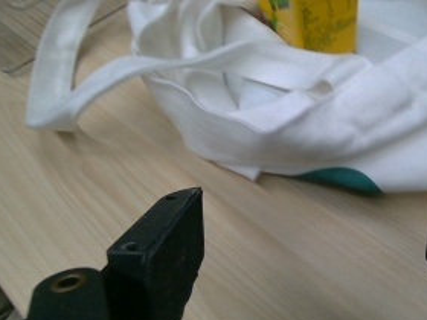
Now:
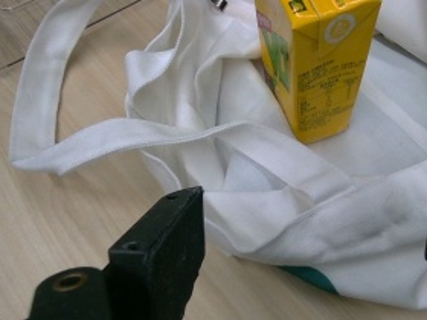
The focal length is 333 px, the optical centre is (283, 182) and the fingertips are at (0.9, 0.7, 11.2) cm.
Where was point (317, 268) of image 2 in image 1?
[348, 166]
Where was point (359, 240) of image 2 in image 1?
[388, 116]
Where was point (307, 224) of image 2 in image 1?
[329, 108]
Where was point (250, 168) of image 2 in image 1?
[263, 92]
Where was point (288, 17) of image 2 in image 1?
out of view
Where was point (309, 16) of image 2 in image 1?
out of view
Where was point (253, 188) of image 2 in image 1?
[268, 101]
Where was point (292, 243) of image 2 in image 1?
[315, 127]
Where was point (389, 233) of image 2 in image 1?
[420, 103]
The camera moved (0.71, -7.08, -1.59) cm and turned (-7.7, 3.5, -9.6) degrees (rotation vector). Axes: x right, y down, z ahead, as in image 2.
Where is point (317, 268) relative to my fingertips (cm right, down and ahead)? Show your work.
Same point in image 1: (348, 166)
Lens distortion: small
With the camera's turn undone = (348, 166) rotated by (7.7, -3.5, 9.6) degrees = (333, 131)
Shift in y = 131 - 268 = -137 px
Pixels from centre = 131 - 182 = -51 px
Depth = (focal length * move down - pixels from centre * move ahead) / shift = (333 * (-7.08) - (-51) * (-1.59)) / (-137) = (-2357.64 - 81.09) / (-137) = -2438.73 / (-137) = 17.8 cm
Right of the camera = (x - centre x) * depth / focal length = (317 - 283) * 17.8 / 333 = 1.8 cm
Down from the camera = (y - centre y) * depth / focal length = (268 - 182) * 17.8 / 333 = 4.6 cm
From the fingertips = (right, down, depth) - fingertips = (1.8, 4.6, 17.8) - (0.9, 0.7, 11.2) = (0.9, 3.9, 6.6) cm
Between the fingers? no
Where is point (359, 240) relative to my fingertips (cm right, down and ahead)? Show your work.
Same point in image 1: (388, 116)
Lens distortion: small
With the camera's turn undone = (388, 116) rotated by (7.7, -3.5, 9.6) degrees = (382, 87)
Shift in y = 87 - 240 = -153 px
Pixels from centre = 87 - 182 = -95 px
Depth = (focal length * move down - pixels from centre * move ahead) / shift = (333 * (-7.08) - (-95) * (-1.59)) / (-153) = (-2357.64 - 151.05) / (-153) = -2508.69 / (-153) = 16.4 cm
Right of the camera = (x - centre x) * depth / focal length = (359 - 283) * 16.4 / 333 = 3.7 cm
Down from the camera = (y - centre y) * depth / focal length = (240 - 182) * 16.4 / 333 = 2.9 cm
From the fingertips = (right, down, depth) - fingertips = (3.7, 2.9, 16.4) - (0.9, 0.7, 11.2) = (2.8, 2.2, 5.2) cm
Between the fingers? no
